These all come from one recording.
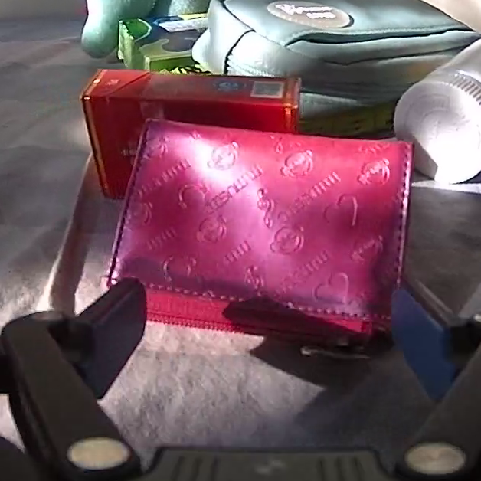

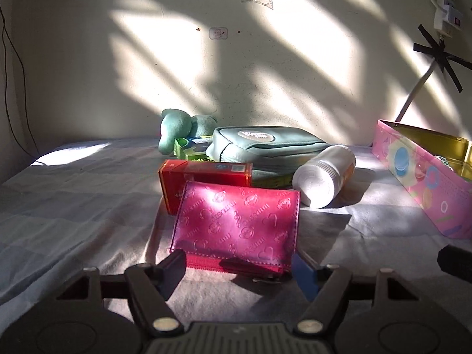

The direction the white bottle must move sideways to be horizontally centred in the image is left.
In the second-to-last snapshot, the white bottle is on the right.
